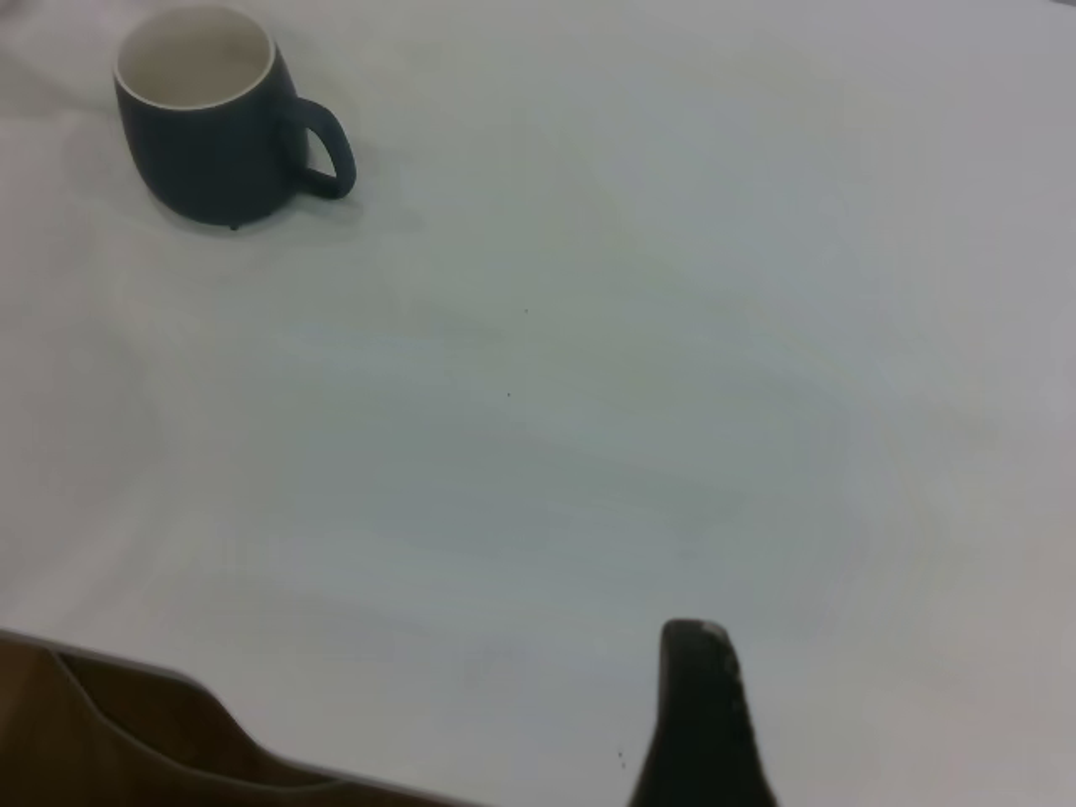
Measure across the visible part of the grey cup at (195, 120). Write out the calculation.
Actual span ~ 9.2 cm
Endpoints: (126, 141), (294, 92)
Span in pixels = sqrt((294 - 126)**2 + (141 - 92)**2) = 175 px
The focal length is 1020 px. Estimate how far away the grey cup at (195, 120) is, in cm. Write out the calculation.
Depth = focal length * actual span / span in pixels = 1020 * 9.2 / 175 = 53.6 cm
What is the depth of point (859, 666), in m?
0.465
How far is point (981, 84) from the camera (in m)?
0.649
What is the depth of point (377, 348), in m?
0.543
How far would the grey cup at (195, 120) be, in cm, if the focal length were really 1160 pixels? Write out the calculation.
Depth = focal length * actual span / span in pixels = 1160 * 9.2 / 175 = 61.0 cm
